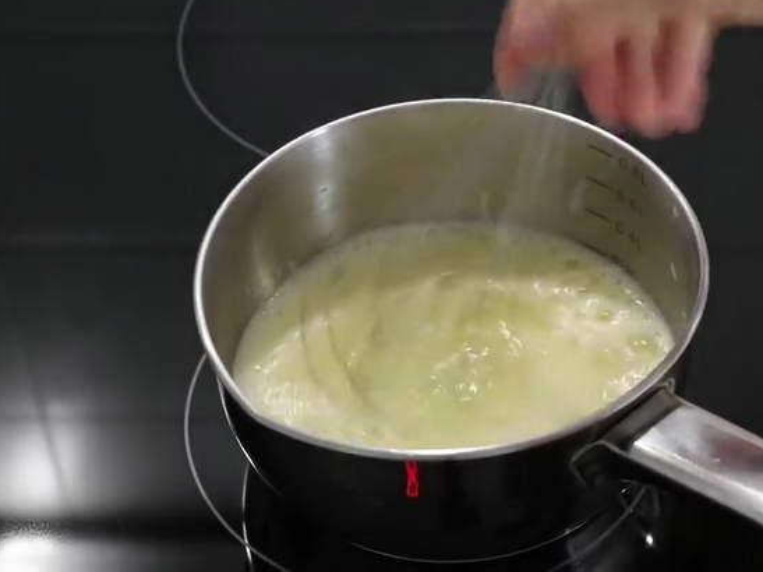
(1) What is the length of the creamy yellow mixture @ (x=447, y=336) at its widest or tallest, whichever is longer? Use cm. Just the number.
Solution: 15.5
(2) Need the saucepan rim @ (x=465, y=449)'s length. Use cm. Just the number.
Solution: 14.7
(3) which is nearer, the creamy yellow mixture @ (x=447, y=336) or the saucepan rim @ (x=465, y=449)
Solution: saucepan rim
